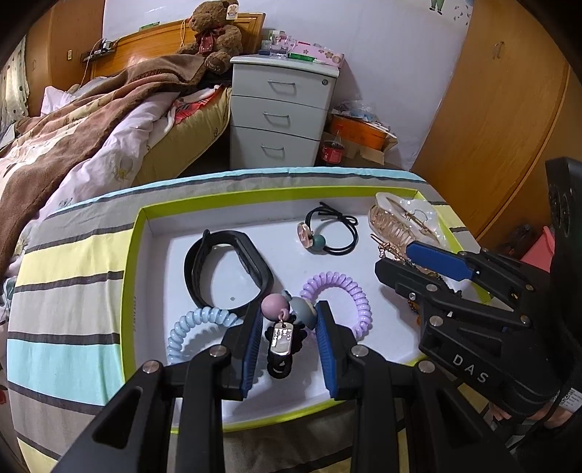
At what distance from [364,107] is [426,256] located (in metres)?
1.154

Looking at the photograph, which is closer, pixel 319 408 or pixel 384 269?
pixel 319 408

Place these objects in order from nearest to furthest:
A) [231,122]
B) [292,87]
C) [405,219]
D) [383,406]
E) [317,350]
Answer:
[383,406] → [317,350] → [405,219] → [292,87] → [231,122]

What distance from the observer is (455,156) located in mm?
772

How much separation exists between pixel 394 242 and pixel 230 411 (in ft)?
0.617

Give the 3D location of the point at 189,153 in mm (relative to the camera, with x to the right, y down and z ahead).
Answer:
(-341, -283, 671)

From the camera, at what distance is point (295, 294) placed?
15.4cm

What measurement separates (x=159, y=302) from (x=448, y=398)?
0.543 ft

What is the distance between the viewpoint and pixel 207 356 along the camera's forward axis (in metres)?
0.070

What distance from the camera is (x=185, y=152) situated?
2.123 ft

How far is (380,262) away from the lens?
5.61 inches

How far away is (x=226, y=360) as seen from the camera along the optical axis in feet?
0.231

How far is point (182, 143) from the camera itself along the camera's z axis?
0.622m

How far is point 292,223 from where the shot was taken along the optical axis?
199 millimetres

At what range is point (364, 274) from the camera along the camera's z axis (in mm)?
177

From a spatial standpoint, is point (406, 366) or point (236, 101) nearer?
point (406, 366)

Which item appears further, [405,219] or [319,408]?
[405,219]

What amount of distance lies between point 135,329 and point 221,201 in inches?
4.37

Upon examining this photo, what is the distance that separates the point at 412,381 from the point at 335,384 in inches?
1.15

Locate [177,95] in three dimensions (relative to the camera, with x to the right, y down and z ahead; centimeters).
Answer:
(-40.6, -52.1, 62.9)

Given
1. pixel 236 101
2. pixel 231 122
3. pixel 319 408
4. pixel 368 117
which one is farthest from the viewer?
pixel 368 117

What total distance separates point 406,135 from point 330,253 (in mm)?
1327

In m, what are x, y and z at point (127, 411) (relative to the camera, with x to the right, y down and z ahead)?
(-0.052, 0.054, 0.040)
